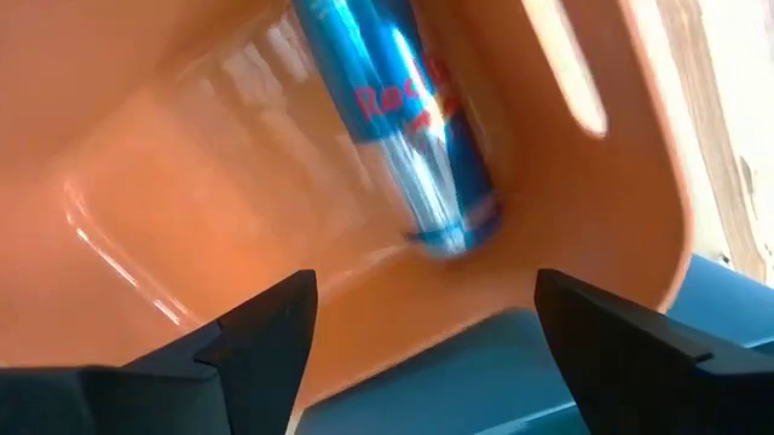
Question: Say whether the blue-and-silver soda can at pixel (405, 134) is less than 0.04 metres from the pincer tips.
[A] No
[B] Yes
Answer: A

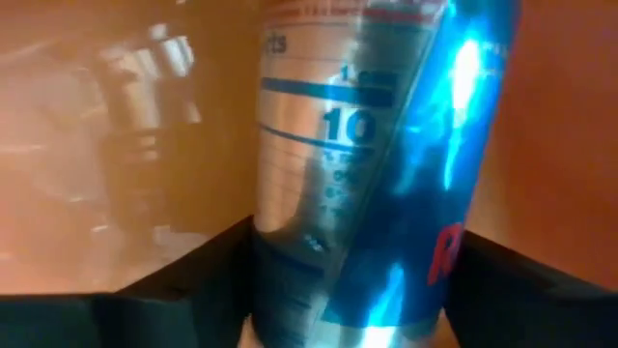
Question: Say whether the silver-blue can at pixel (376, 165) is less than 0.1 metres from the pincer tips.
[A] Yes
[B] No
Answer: A

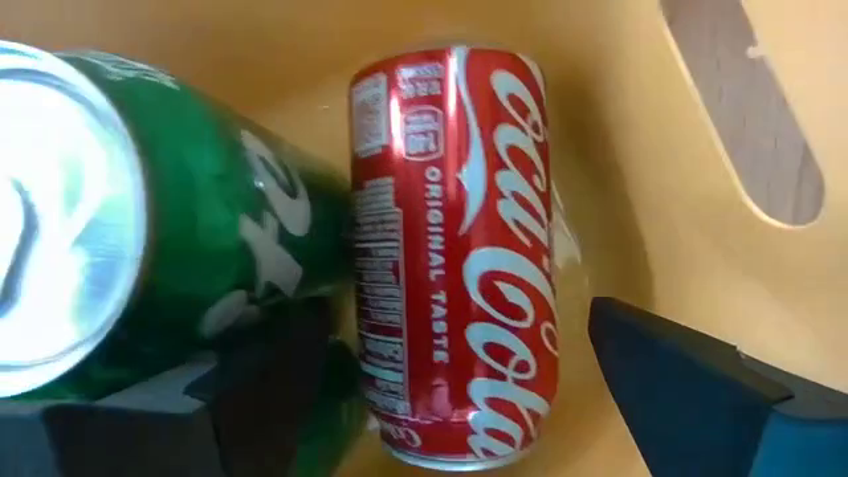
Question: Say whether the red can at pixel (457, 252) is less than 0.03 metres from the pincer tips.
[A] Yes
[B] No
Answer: A

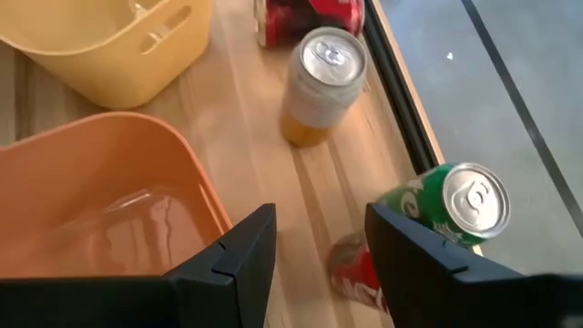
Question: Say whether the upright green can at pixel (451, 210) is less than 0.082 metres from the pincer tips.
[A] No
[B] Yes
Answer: A

